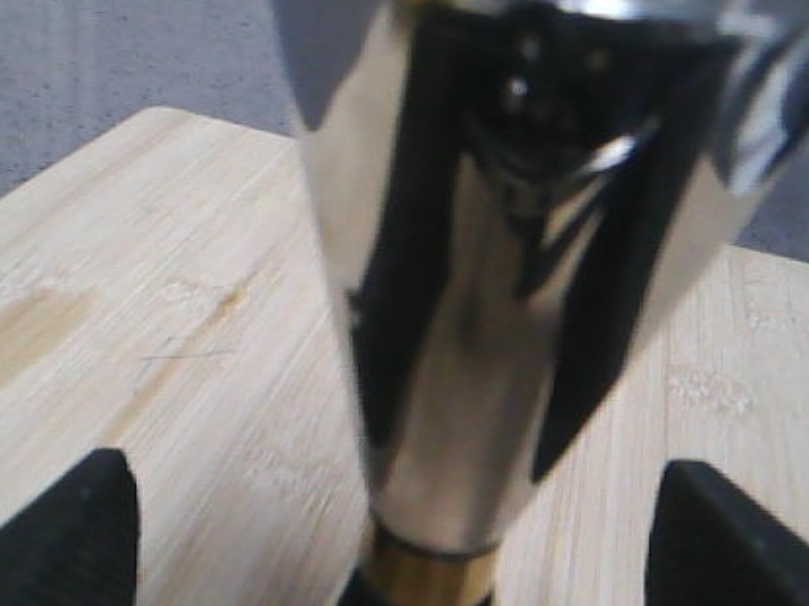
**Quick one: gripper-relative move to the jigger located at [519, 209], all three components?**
0.3 inches right, 2.1 inches up, 1.6 inches back.

